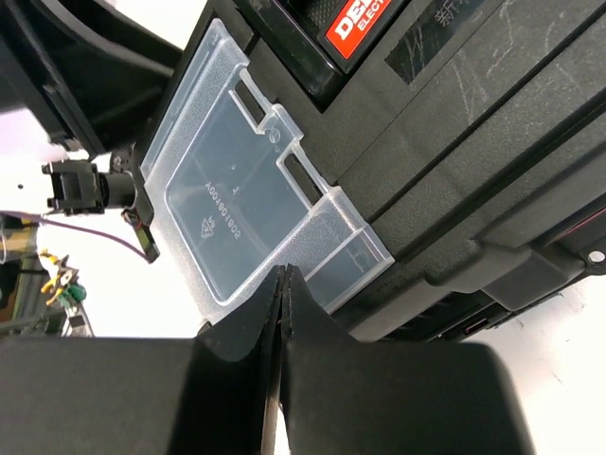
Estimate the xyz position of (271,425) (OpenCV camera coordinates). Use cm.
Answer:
(-0.6, 3.9, 7.4)

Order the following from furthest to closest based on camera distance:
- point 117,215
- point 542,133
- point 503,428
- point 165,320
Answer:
1. point 117,215
2. point 165,320
3. point 542,133
4. point 503,428

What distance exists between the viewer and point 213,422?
0.149 ft

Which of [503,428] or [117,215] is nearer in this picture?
[503,428]

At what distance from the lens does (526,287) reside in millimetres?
147

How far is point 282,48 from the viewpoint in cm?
15.5

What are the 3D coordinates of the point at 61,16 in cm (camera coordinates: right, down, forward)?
(-11.6, -10.4, 17.6)

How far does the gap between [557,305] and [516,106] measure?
0.743ft

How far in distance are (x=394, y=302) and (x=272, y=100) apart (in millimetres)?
99

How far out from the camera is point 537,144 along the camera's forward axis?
3.98 inches

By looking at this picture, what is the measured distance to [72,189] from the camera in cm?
53.2

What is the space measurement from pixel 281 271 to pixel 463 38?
3.77 inches

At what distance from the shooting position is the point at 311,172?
15.1 centimetres

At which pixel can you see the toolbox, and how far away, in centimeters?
[473,133], 11.1 centimeters

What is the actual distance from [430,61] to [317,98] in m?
0.047

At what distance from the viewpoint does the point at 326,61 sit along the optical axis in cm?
14.4

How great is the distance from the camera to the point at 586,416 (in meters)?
0.265

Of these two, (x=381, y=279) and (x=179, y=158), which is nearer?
(x=381, y=279)
